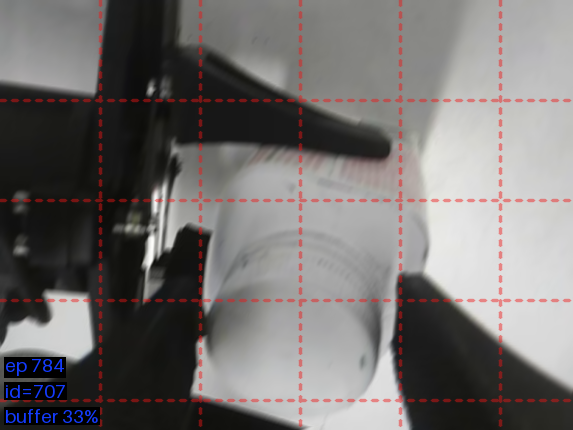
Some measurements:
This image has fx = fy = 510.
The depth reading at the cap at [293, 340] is 10.4 cm.
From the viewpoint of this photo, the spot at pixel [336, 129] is 14.9 cm away.
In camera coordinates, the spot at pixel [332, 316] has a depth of 10.1 cm.
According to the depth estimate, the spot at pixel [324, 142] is 14.9 cm from the camera.
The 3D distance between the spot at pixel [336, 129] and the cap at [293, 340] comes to 6.9 cm.
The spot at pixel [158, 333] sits 9.3 cm from the camera.
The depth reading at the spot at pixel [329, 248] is 11.2 cm.
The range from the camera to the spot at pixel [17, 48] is 23.3 cm.
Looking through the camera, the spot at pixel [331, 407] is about 11.1 cm away.
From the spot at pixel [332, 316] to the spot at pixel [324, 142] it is 6.3 cm.
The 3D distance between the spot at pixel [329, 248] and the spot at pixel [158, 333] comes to 4.0 cm.
